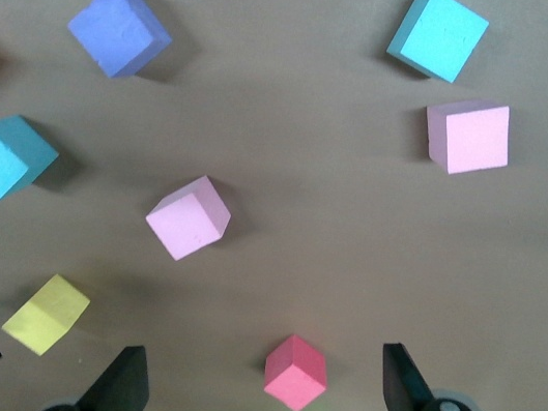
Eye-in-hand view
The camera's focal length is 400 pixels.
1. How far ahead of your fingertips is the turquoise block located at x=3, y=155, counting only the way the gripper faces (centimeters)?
26.1 centimeters
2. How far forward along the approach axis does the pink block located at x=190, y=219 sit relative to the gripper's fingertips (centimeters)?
27.3 centimeters
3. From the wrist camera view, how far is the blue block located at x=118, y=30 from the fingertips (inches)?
13.2 inches
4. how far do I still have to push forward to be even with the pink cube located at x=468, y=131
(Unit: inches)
9.3 inches
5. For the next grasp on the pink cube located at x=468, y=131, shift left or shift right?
right
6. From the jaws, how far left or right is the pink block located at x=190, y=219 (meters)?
left by 0.097 meters
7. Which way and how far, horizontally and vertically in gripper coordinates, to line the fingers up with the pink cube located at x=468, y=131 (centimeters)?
right by 18.4 centimeters, up by 10.2 centimeters
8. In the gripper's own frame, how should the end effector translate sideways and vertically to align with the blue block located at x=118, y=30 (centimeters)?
left by 14.8 centimeters, up by 19.5 centimeters
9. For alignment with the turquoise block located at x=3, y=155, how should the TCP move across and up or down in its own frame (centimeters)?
left by 28.6 centimeters, up by 8.0 centimeters
